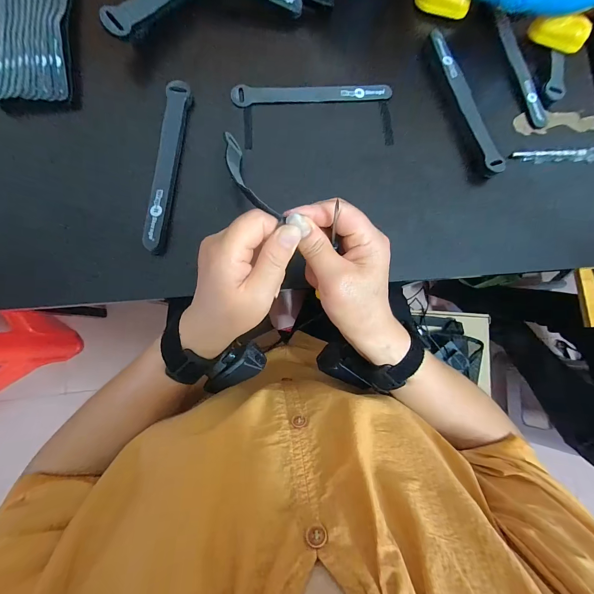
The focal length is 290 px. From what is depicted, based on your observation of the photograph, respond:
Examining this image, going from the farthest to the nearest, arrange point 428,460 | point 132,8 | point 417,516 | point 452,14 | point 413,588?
1. point 452,14
2. point 132,8
3. point 428,460
4. point 417,516
5. point 413,588

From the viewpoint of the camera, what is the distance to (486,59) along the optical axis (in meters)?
0.386

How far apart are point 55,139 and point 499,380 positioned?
1346mm

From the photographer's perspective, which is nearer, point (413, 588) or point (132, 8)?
point (413, 588)

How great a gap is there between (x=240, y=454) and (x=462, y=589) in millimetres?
150

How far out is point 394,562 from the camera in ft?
0.530

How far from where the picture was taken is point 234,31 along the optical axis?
388 mm

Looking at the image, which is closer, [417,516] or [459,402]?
[417,516]

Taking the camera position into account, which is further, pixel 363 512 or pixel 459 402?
pixel 459 402

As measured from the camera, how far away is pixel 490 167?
1.158 ft

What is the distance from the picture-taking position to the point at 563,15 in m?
0.356

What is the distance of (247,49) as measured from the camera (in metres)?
0.407

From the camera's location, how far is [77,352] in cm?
93.6

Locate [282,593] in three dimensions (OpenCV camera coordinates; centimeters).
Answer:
(-0.8, 16.2, 15.7)

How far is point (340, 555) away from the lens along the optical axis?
0.172 metres

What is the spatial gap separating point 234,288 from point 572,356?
1399 mm

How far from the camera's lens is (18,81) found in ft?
1.018

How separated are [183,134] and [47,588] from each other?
39.4 cm

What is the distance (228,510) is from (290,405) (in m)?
0.096

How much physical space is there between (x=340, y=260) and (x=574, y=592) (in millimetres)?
243

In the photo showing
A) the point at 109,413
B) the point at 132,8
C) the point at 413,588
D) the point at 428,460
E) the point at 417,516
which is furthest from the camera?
the point at 132,8

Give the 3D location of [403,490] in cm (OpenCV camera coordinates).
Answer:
(7.4, 13.4, 19.9)

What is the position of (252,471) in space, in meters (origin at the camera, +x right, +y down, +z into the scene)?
(-0.032, 0.127, 0.209)
